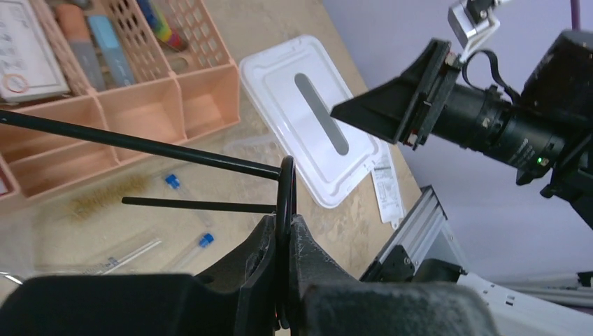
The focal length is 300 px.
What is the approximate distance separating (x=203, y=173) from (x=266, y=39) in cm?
27.5

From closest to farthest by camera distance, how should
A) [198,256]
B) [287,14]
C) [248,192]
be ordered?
[198,256]
[248,192]
[287,14]

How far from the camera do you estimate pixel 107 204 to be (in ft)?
1.106

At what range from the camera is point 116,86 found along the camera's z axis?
361 millimetres

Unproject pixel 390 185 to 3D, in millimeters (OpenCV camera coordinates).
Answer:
(193, 30, 647)

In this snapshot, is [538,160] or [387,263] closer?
[538,160]

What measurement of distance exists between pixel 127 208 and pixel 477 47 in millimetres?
418

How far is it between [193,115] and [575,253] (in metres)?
0.760

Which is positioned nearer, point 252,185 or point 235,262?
point 235,262

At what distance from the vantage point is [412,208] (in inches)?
26.95

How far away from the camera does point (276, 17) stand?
1.830ft

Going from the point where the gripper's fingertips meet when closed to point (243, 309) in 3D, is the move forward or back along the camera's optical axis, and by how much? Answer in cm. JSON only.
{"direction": "back", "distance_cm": 10.2}

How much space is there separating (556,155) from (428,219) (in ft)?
1.535

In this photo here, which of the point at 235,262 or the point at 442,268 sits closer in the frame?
the point at 235,262

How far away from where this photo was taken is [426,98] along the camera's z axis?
0.889 ft

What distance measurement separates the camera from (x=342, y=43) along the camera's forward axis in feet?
2.170

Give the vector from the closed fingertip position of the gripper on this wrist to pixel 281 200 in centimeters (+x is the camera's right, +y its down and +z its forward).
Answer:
(0.0, -1.3, -2.8)

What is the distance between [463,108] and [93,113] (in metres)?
0.356

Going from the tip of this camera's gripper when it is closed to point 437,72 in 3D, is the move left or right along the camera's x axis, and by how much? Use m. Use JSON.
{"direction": "right", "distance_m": 0.128}

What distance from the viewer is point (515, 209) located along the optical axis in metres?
0.628

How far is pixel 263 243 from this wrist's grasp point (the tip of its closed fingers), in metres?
0.046

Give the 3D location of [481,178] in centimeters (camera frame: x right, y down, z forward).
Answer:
(39.0, 1.7, 64.4)

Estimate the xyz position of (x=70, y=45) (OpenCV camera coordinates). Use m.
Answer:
(-0.258, -0.140, 0.333)

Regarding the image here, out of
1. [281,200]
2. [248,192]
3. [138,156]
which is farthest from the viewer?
[248,192]

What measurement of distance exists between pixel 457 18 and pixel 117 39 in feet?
1.263

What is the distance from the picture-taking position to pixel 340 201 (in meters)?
0.537

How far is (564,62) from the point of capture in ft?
0.746
